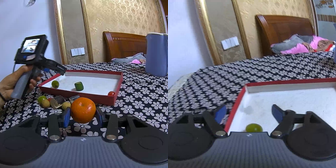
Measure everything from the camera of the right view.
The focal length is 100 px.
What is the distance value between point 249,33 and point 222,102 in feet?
3.114

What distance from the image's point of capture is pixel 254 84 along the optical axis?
0.282m

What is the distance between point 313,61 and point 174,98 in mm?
740

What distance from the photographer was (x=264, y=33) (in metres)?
1.001

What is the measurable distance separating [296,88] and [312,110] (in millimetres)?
86

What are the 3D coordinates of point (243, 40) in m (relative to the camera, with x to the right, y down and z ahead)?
(-0.089, -0.452, 0.934)

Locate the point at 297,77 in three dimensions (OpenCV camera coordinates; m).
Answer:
(0.168, -0.024, 0.328)

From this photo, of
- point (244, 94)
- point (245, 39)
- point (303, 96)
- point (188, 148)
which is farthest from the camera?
point (245, 39)

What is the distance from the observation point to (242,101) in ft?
0.855

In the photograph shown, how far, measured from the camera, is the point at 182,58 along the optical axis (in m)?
0.689

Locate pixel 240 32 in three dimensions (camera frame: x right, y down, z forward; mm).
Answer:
(-117, -531, 883)

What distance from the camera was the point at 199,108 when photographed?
0.899 ft

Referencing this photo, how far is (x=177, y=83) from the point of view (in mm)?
539

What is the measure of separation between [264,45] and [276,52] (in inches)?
7.71

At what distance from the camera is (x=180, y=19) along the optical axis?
0.540 m

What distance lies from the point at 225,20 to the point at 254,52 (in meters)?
0.515

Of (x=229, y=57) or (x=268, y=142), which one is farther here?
(x=229, y=57)

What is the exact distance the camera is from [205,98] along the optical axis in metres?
0.336

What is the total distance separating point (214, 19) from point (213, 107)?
81.1cm

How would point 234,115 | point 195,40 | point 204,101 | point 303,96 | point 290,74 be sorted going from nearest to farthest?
point 234,115 < point 303,96 < point 204,101 < point 290,74 < point 195,40

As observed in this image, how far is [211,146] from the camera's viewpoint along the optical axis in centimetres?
4.7

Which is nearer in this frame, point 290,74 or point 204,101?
point 204,101

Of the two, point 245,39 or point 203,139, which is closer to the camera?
point 203,139
